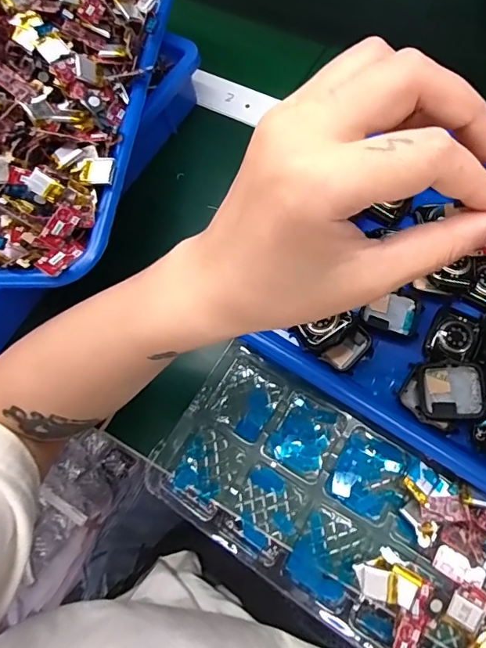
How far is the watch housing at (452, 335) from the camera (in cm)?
32.7
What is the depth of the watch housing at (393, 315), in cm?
33.9
